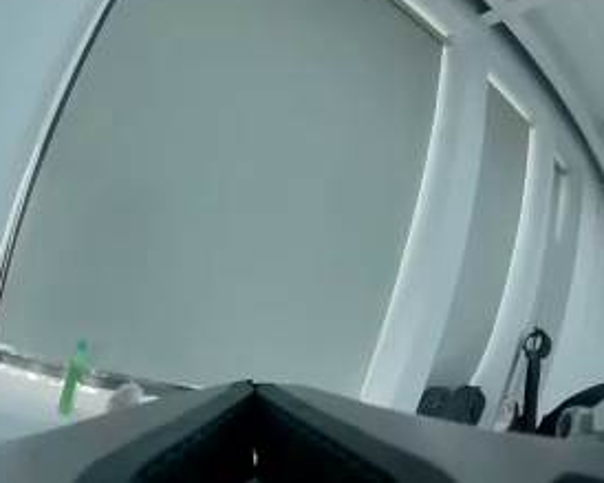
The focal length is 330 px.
Where along the depth axis is the spot at pixel (530, 402), counting from the camera? No need to be exact.
182 cm
Where along the depth axis is the spot at pixel (274, 131), counting from the camera? No need to be exact.
124 cm
Where along the depth axis is the spot at pixel (267, 232), counting from the camera? No need to be exact.
126 cm
